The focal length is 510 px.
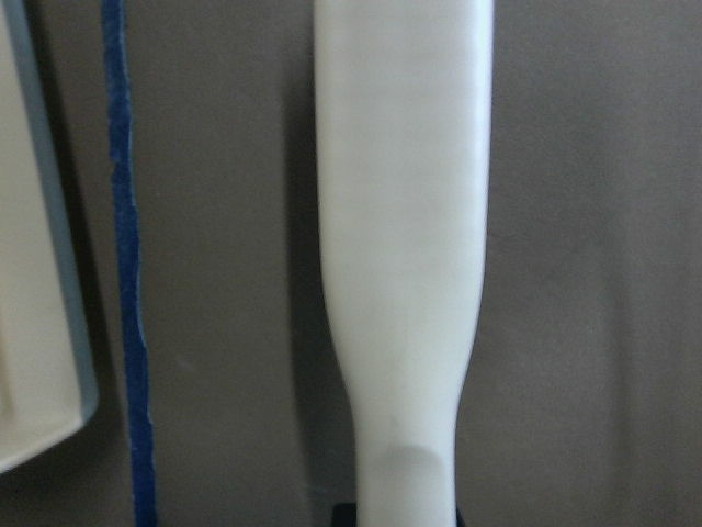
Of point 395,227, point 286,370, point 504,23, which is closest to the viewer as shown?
point 395,227

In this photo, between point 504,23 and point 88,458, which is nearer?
point 504,23

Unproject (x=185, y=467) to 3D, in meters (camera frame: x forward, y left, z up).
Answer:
(0.208, 0.068, -0.084)

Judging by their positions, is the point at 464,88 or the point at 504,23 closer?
the point at 464,88

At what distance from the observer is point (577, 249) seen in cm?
18.7

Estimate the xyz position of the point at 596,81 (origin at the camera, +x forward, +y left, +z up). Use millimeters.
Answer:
(180, -87, 64)

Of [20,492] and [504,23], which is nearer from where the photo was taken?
[504,23]

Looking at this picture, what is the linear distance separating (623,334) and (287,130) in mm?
147

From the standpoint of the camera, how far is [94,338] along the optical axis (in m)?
0.205

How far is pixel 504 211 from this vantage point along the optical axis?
187 mm

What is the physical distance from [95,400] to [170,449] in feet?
0.120

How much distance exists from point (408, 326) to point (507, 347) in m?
0.090

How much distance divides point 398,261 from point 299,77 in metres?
0.103

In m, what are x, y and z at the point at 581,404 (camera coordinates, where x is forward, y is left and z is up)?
(0.193, -0.087, -0.054)

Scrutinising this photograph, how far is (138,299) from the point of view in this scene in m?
0.202

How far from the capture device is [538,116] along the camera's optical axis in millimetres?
183

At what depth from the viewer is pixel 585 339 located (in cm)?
19.0

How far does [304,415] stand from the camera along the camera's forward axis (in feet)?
0.663

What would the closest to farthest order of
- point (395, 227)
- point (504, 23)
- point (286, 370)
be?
point (395, 227) < point (504, 23) < point (286, 370)

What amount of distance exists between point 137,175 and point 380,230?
0.123 meters

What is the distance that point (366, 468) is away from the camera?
0.405 ft

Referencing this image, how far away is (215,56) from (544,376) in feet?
0.566

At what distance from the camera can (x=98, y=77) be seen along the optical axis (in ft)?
0.635
